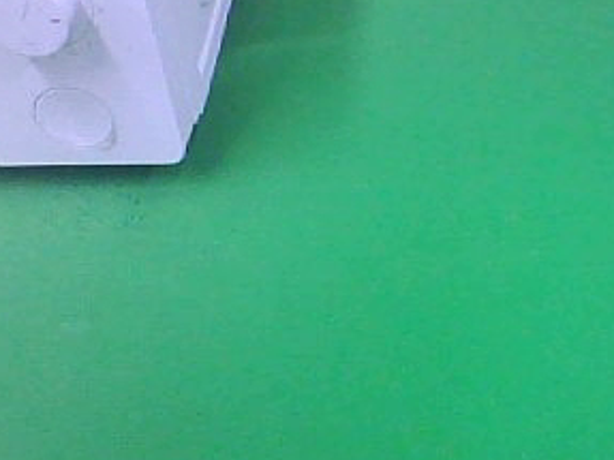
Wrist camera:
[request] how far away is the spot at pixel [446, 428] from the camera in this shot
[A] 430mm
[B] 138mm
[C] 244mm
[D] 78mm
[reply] A
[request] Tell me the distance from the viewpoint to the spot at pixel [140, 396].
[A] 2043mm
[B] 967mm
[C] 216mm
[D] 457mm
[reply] D
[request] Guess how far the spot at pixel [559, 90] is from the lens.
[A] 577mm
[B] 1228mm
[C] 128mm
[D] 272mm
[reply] A
